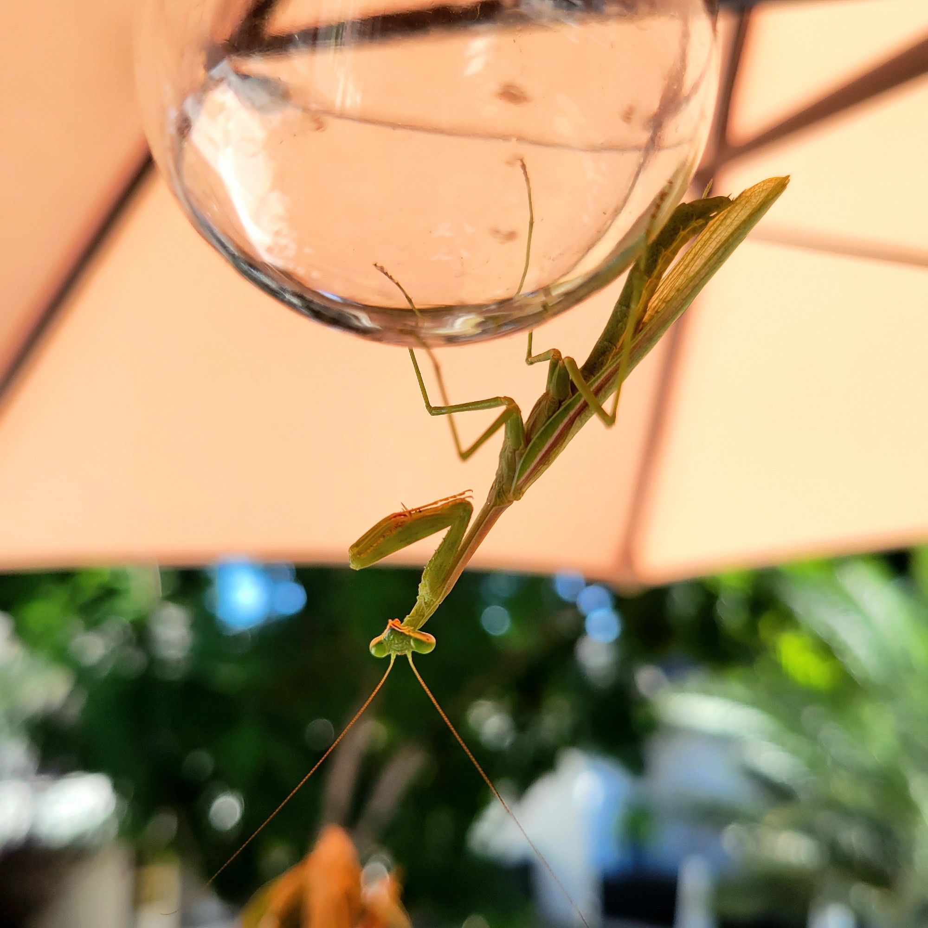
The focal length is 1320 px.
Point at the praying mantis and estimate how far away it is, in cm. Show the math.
Position in the image: (554, 412)
Edge pixels: (214, 874), (771, 178)
Apparent size = √((771 - 214)² + (874 - 178)²) = 891 px
Physical size ≈ 10.5 cm
Distance = focal length × physical size / apparent size = 1320 × 10.5 / 891 = 15.6 cm
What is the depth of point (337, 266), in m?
0.131
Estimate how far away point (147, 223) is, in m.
0.231
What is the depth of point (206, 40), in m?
0.130
